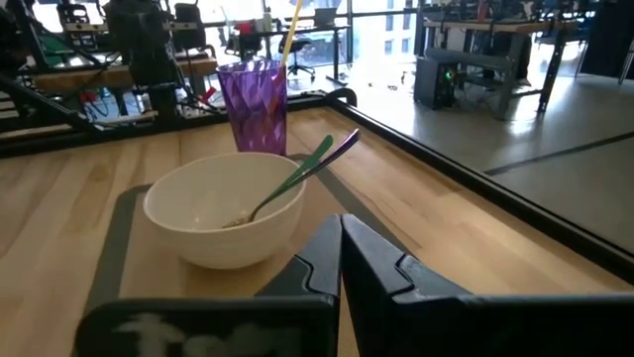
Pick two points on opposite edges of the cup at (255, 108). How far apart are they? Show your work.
Physical span ≈ 7.6 cm
Edges: (227, 110), (286, 107)
Span in the image = √((286 − 227)² + (110 − 107)²) = 59 px
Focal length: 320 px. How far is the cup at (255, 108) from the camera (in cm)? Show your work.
Distance from the camera = focal length × physical span / span in the image = 320 × 7.6 / 59 = 41.2 cm
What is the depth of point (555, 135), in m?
2.627
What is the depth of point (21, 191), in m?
0.469
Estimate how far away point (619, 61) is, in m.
3.754
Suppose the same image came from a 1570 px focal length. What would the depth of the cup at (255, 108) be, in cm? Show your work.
Distance from the camera = focal length × physical span / span in the image = 1570 × 7.6 / 59 = 202.2 cm
